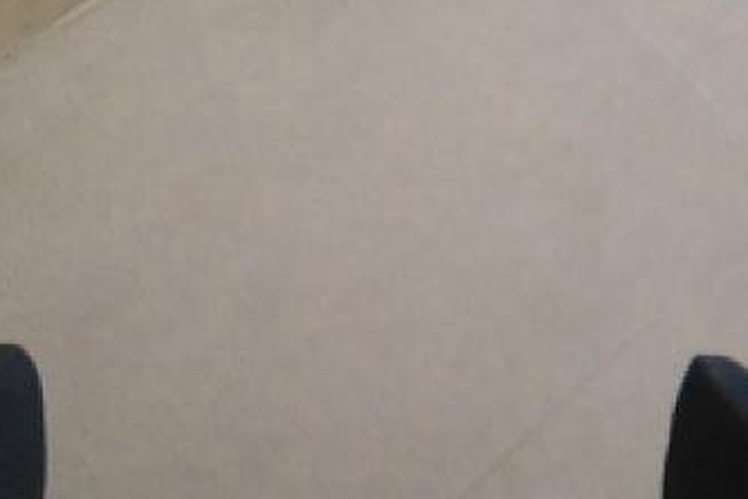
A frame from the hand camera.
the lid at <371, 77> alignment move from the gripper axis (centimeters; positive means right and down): 0.7, 3.8
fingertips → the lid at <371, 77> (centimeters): 25.0
